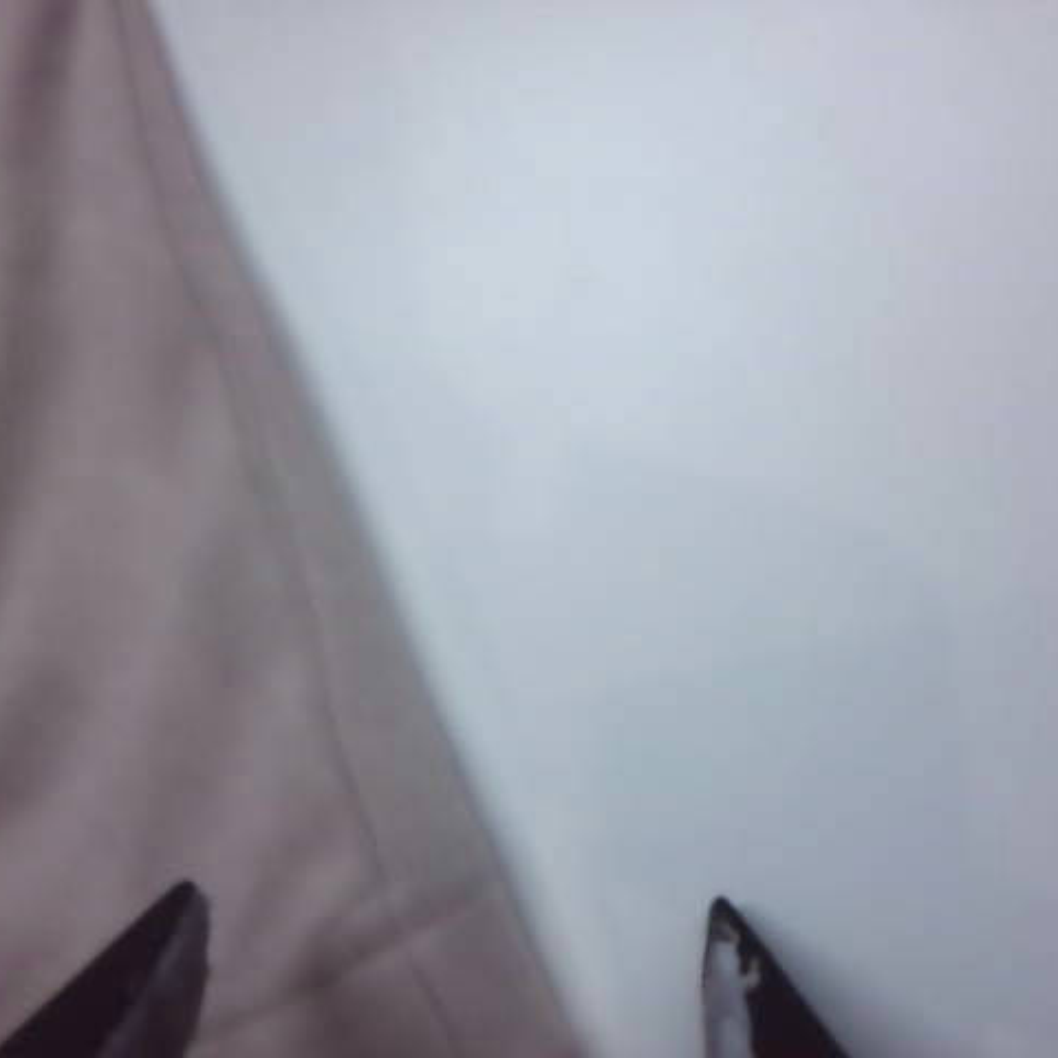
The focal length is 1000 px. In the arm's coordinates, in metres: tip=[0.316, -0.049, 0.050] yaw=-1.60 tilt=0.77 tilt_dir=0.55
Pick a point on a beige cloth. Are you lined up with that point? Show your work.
Beige cloth: at (126, 673)
Where the gripper would land if lowered vertically: (565, 863)
Error right in the picture ≈ -0.072 m
Error up in the picture ≈ 0.018 m
Picture right, in the arm's axes = (cos(yaw), sin(yaw)) = (cos(-1.60), sin(-1.60)) = (-0.029, -1.000)
Picture up, in the arm's axes = (-sin(yaw), cos(yaw)) = (1.000, -0.029)
Move = error right · picture right + error up · picture up = -0.072 · (-0.029, -1.000) + 0.018 · (1.000, -0.029) = (0.020, 0.071) m
New position = tip + move = (0.316, -0.049) + (0.020, 0.071) = (0.336, 0.022) m
Distance to move = √(0.020² + 0.071²) = 0.074 m
Lined up (within 0.02 m)? 0.074 ≥ 0.02, so no
